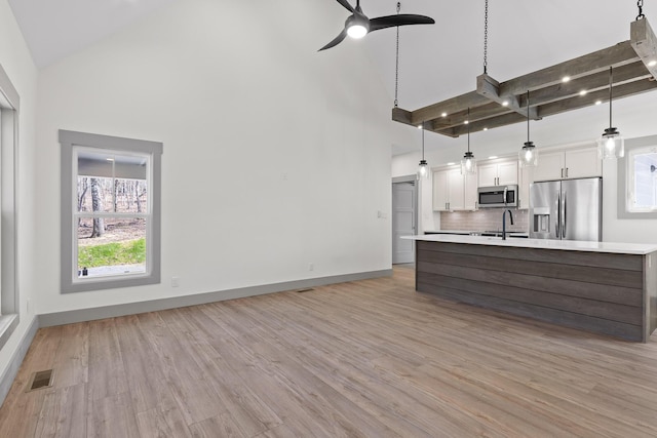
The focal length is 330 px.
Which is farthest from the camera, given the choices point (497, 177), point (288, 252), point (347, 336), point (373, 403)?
point (497, 177)

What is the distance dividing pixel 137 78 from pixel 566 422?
4.97m

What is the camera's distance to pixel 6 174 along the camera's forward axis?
249cm

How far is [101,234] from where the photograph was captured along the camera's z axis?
388cm

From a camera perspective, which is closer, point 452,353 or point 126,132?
point 452,353

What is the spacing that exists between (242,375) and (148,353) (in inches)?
38.4

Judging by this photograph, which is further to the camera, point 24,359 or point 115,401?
point 24,359

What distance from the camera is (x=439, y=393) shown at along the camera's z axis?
83.5 inches

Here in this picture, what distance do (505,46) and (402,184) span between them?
385cm

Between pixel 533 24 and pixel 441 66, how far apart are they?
1489 millimetres

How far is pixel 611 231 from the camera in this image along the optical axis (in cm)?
517

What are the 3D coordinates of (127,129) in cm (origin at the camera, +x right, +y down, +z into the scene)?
(-233, -104, 386)

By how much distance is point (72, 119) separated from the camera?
139 inches

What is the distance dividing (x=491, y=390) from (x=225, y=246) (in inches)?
139

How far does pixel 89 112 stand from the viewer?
363 centimetres

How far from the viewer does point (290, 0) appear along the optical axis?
5.18 meters

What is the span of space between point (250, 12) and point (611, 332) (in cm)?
581

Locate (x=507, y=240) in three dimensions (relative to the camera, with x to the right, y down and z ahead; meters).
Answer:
(2.25, 0.27, 4.17)

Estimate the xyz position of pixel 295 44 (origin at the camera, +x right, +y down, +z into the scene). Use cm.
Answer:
(-53, -276, 524)

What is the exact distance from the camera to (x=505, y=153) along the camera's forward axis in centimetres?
644

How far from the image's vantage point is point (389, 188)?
21.5 feet

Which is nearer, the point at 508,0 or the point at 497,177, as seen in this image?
the point at 508,0

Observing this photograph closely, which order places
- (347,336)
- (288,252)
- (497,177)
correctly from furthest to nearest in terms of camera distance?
(497,177), (288,252), (347,336)
